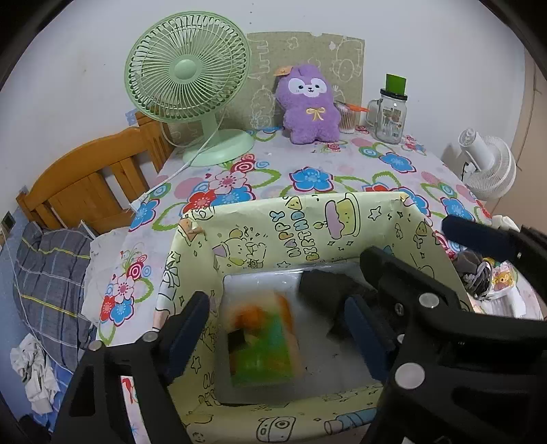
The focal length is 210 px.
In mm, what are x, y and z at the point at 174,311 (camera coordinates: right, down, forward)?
(-62, 45, 114)

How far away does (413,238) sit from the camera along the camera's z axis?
0.148 m

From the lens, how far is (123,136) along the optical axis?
1.412 ft

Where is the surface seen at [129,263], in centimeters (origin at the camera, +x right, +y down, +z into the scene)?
(-21.4, 3.6, 25.2)

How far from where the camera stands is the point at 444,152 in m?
0.617

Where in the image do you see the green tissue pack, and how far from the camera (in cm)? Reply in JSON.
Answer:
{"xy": [263, 345], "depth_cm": 14.9}

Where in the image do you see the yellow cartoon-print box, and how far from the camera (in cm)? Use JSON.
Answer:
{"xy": [307, 219], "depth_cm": 17.1}

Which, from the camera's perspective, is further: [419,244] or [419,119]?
[419,119]

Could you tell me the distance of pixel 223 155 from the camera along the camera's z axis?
0.409 metres

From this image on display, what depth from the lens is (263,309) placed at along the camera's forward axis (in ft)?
0.579

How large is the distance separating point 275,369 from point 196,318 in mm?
84

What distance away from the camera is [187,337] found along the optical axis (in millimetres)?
78

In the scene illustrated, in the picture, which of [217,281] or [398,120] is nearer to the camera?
[217,281]

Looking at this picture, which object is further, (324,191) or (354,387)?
(324,191)

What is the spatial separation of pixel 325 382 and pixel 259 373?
6.1 cm

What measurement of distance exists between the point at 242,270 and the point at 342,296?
0.100 meters

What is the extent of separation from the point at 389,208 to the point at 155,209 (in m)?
0.356

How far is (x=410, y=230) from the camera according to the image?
0.499 feet

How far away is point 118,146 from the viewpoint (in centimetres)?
44.7
